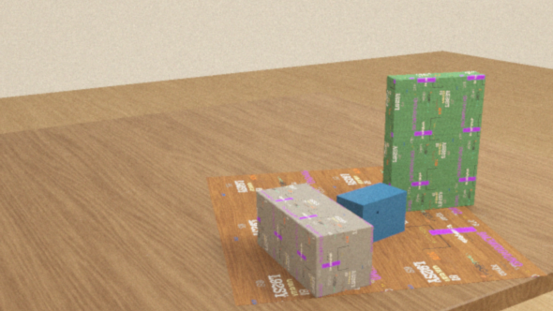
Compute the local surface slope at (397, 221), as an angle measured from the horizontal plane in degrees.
90
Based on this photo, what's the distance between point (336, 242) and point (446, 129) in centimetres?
31.6
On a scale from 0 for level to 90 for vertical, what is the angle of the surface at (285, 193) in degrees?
0
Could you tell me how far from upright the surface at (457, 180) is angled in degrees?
0
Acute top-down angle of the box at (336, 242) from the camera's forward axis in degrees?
24
